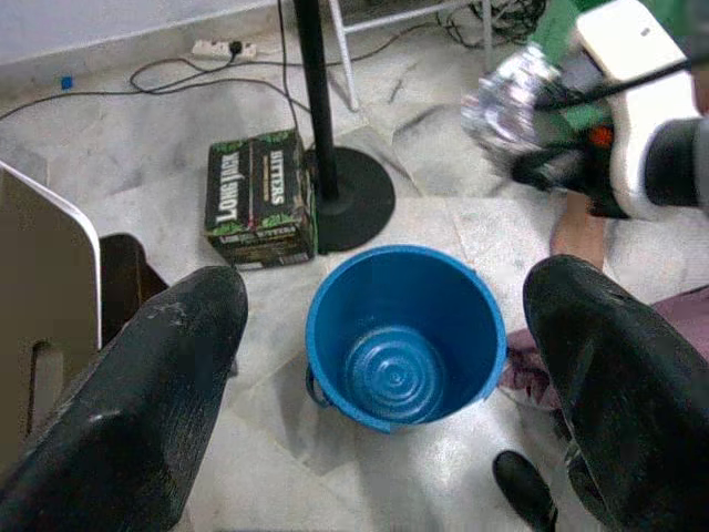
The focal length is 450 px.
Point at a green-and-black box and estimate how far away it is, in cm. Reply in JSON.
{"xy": [259, 218], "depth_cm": 81.3}
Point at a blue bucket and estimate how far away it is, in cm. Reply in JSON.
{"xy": [404, 329], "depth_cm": 84.2}
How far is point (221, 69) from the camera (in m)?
1.212
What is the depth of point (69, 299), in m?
0.304
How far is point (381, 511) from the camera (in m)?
0.723
